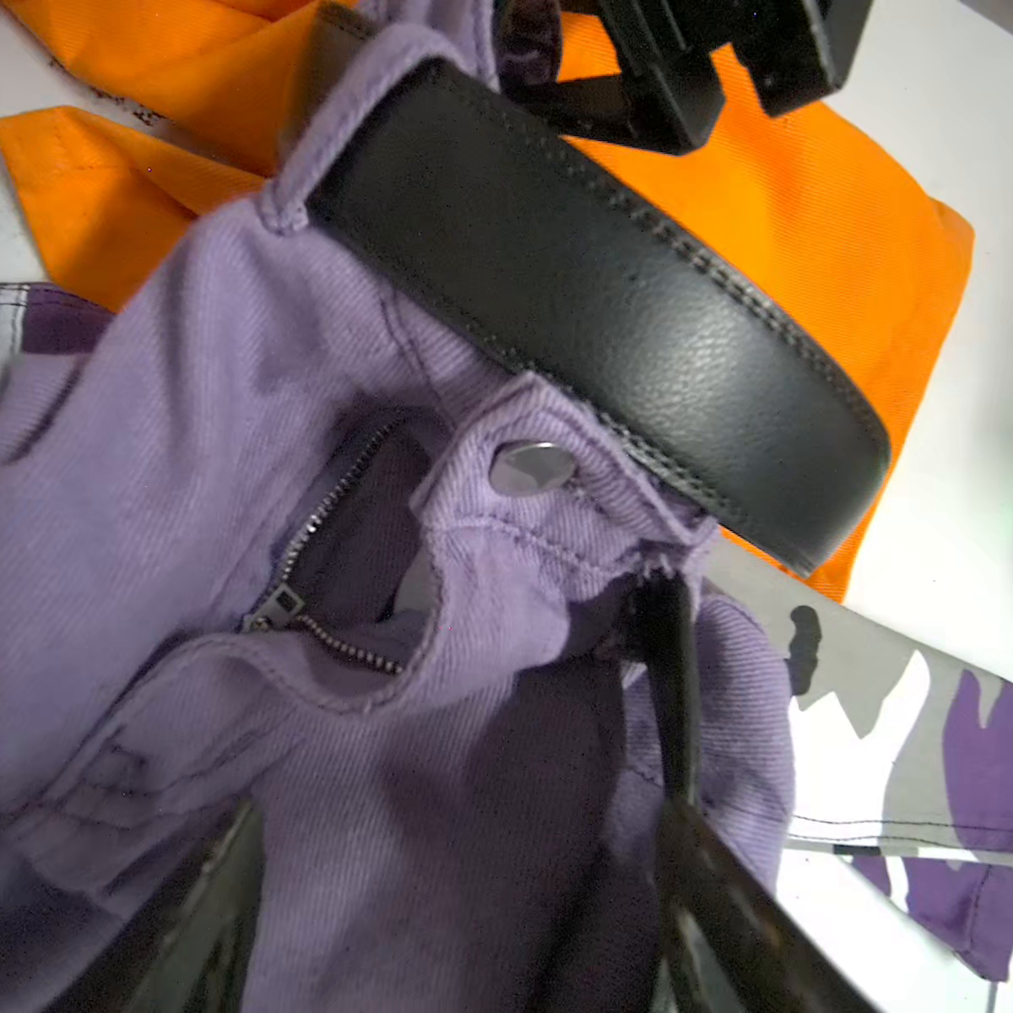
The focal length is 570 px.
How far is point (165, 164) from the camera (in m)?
0.206
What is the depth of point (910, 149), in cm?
30.4
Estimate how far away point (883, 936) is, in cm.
23.9
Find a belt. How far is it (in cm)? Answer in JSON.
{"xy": [596, 289], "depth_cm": 8.0}
